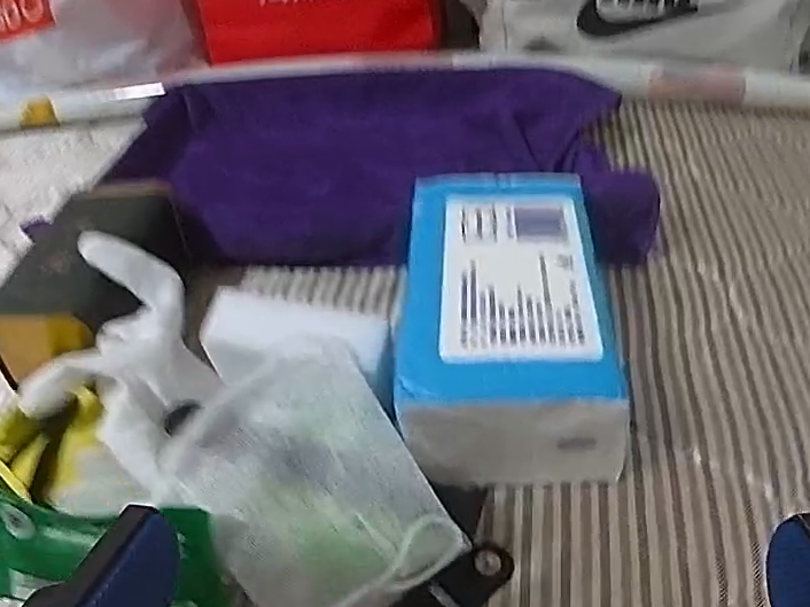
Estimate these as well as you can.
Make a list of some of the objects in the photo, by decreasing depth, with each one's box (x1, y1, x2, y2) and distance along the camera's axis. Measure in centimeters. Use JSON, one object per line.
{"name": "purple cloth", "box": [107, 69, 660, 266], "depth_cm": 49.3}
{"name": "small white box", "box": [200, 288, 391, 406], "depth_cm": 29.0}
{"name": "blue and white box", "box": [395, 176, 631, 485], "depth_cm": 26.9}

